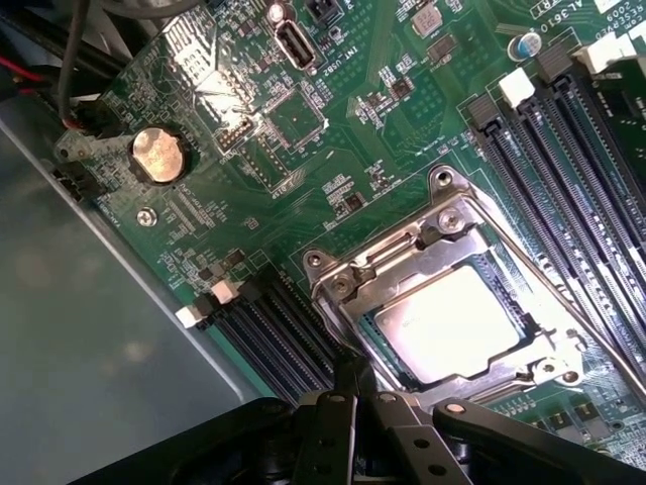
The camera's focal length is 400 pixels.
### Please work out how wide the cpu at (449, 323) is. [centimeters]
It's about 4.3 centimeters across.

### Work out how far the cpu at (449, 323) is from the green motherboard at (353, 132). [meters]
Around 0.078 meters, point to point.

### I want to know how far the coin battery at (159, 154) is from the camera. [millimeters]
About 146 millimeters from the camera.

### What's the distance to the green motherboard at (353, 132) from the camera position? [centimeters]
I'd say 13.6 centimeters.

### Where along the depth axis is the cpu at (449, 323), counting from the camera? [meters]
The depth is 0.148 meters.

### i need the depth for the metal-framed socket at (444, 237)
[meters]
I'd say 0.138 meters.

